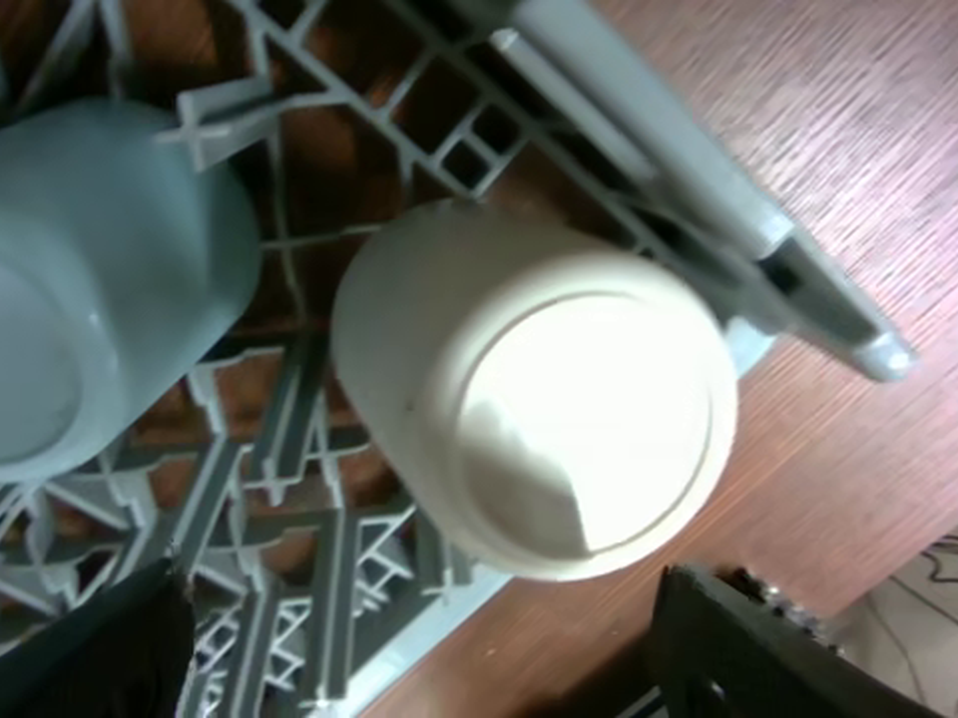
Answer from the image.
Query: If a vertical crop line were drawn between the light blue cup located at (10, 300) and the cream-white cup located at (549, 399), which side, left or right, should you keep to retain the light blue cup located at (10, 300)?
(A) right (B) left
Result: (B)
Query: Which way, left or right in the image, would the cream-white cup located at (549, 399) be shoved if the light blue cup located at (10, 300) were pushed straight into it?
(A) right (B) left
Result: (A)
